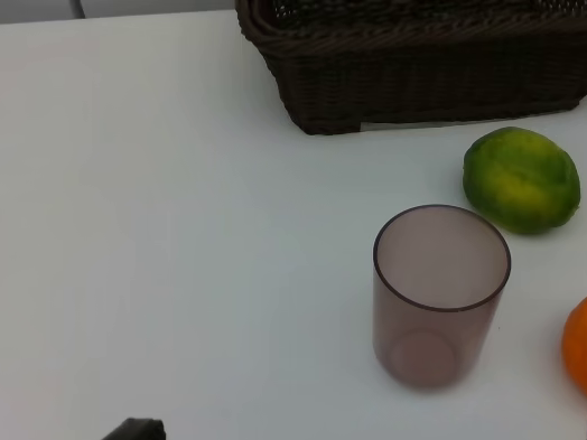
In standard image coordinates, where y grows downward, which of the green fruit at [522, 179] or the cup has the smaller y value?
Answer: the green fruit
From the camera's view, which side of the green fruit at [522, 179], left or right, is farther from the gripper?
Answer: right
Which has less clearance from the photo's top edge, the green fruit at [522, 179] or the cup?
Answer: the green fruit
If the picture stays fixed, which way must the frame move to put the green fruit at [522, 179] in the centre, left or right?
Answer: right
